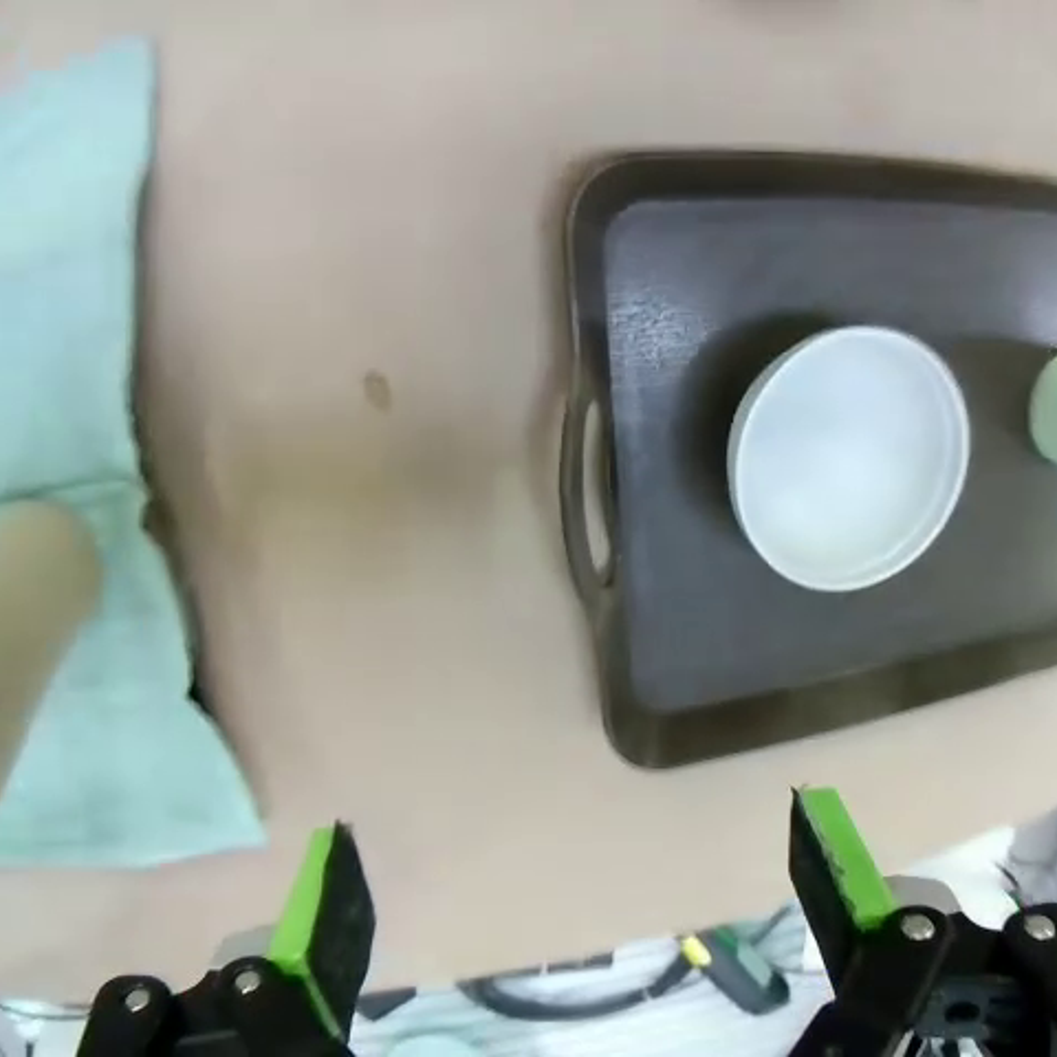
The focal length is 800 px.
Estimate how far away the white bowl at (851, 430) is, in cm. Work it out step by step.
True span ~ 11.4 cm
Edge pixels: (847, 329), (847, 589)
Span in pixels = 589 - 329 = 260 px
Depth = focal length * true span / span in pixels = 800 * 11.4 / 260 = 35.1 cm
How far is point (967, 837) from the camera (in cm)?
52.8
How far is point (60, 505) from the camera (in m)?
0.284
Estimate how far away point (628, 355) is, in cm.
34.4
